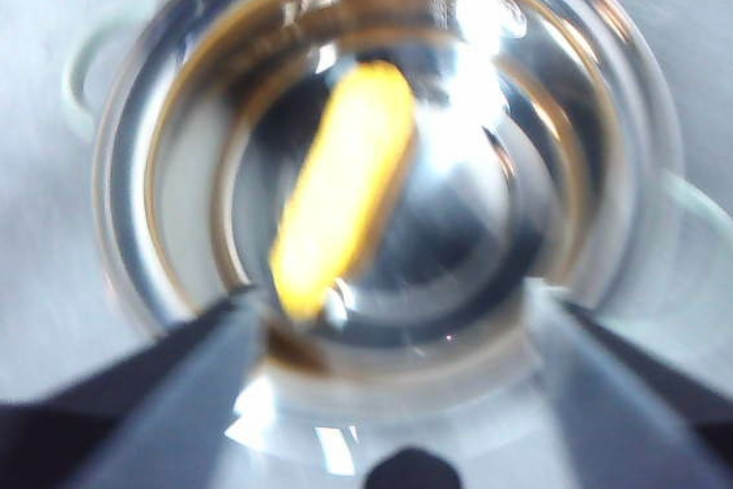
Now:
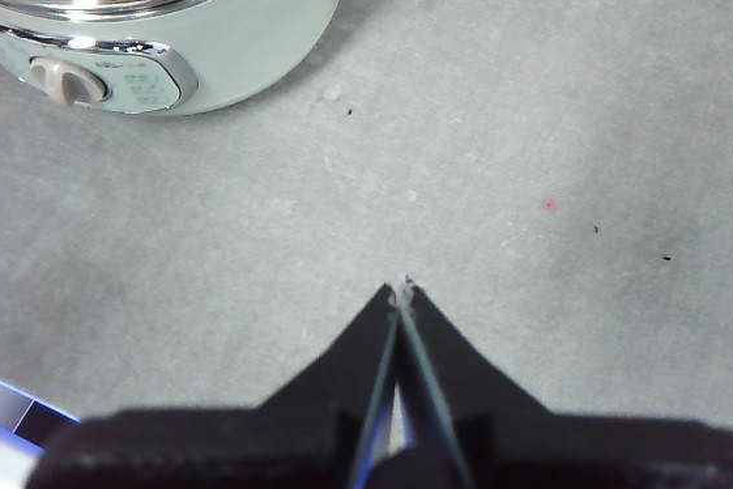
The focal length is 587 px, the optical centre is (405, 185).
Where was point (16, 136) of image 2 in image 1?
hidden
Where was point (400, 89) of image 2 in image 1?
hidden
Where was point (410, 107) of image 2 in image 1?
hidden
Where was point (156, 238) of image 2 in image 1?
out of view
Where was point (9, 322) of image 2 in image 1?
out of view
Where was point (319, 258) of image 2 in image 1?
out of view
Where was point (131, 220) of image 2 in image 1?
out of view
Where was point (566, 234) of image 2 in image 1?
out of view
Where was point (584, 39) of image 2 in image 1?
out of view
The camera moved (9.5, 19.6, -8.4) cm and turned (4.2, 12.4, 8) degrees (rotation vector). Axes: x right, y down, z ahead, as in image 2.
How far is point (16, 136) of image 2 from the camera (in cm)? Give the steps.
Match in image 1: hidden, so can't triangulate
Depth by eye ≈ 40.5 cm
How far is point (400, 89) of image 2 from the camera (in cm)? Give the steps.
Match in image 1: hidden, so can't triangulate
Depth by eye ≈ 44.0 cm
